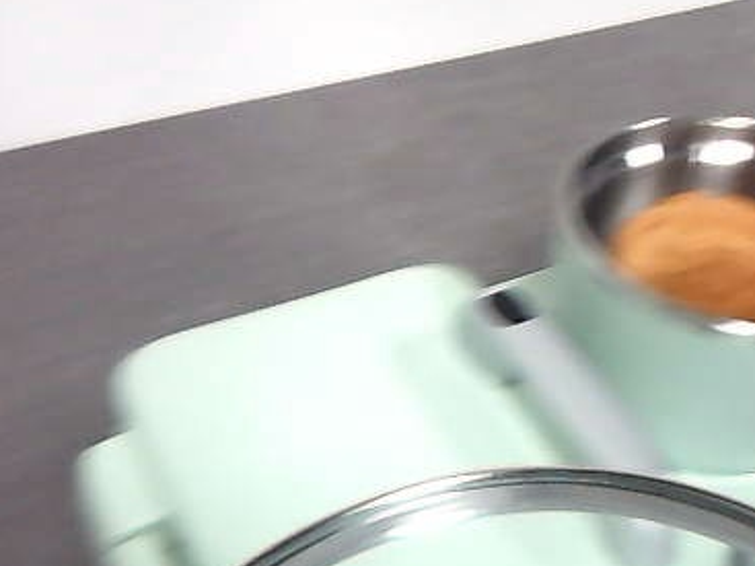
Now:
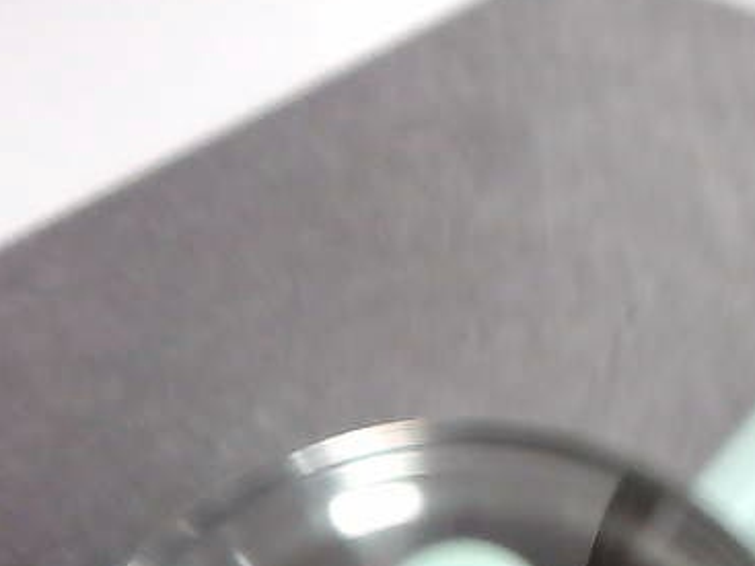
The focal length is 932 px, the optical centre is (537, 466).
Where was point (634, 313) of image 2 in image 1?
out of view
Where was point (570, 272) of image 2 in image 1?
out of view
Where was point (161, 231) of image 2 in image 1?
[577, 70]
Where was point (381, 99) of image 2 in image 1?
[738, 28]
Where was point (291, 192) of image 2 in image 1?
[663, 68]
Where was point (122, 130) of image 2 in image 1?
[570, 3]
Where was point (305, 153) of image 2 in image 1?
[678, 48]
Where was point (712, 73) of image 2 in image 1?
out of view
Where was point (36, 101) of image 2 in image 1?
out of view
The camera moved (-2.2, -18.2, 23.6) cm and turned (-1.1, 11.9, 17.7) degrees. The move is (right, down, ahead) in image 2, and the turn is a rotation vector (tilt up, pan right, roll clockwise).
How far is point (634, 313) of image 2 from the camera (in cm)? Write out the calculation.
Match in image 1: out of view, so can't triangulate
Depth by eye ≈ 49.2 cm
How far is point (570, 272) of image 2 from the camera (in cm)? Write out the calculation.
Match in image 1: out of view, so can't triangulate
Depth by eye ≈ 51.2 cm
